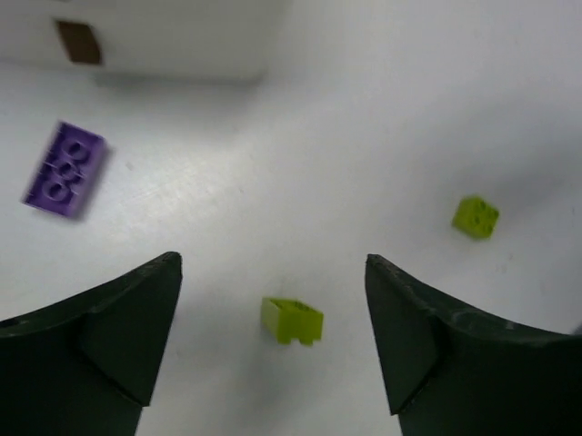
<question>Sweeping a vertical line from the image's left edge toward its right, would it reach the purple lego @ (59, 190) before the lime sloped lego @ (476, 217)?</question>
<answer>yes</answer>
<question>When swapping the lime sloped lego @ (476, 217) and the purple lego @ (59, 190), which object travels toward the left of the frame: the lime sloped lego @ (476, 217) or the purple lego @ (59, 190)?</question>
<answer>the lime sloped lego</answer>
